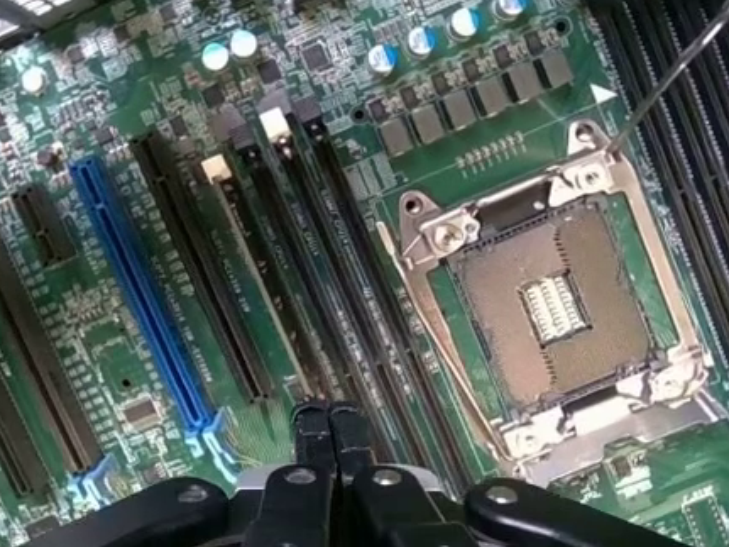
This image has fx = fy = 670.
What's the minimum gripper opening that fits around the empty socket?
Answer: About 4.7 centimeters
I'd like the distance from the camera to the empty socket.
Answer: About 20.9 centimeters
